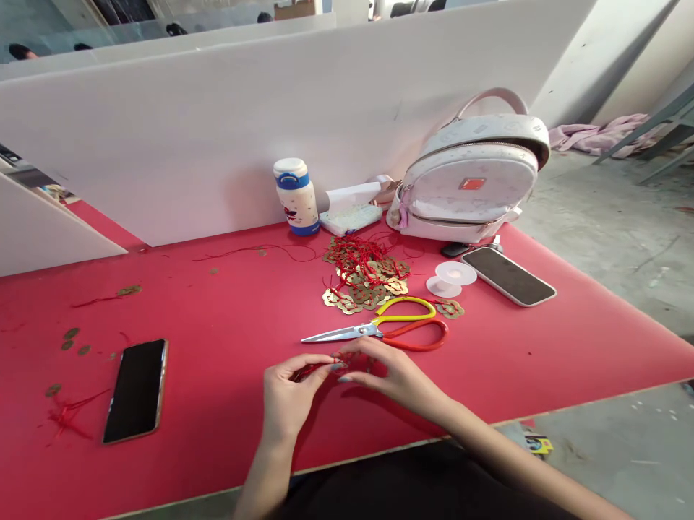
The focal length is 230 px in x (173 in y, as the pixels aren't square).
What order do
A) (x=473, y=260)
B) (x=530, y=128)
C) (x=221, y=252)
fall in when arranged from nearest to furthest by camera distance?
(x=530, y=128)
(x=221, y=252)
(x=473, y=260)

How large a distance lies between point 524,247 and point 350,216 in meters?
0.379

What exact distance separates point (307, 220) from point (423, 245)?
0.265 meters

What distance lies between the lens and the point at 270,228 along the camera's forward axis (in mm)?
577

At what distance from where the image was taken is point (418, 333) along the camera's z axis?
394 millimetres

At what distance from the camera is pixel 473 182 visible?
0.392 meters

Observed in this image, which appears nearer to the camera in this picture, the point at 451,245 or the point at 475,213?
the point at 475,213

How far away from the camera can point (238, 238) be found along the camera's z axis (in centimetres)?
55.9

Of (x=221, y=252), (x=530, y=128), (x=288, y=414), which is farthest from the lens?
(x=221, y=252)

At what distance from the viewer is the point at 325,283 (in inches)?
18.07

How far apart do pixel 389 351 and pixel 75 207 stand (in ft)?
3.848

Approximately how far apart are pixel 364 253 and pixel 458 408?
325mm

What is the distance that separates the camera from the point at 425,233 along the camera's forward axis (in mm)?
499

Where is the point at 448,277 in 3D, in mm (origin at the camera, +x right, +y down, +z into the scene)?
(165, 37, 409)

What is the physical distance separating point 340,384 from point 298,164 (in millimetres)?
478

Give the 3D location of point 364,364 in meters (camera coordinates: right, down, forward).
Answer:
(0.023, 0.199, 0.336)

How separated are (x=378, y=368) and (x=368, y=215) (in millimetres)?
403

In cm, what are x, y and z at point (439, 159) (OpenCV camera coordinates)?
(13.9, -20.6, 37.7)

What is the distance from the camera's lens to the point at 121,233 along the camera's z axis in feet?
1.861

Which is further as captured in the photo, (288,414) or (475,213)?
(475,213)

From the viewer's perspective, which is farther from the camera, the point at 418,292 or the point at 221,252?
the point at 221,252

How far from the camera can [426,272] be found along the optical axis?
18.85 inches

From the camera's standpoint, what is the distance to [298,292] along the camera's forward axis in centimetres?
44.6
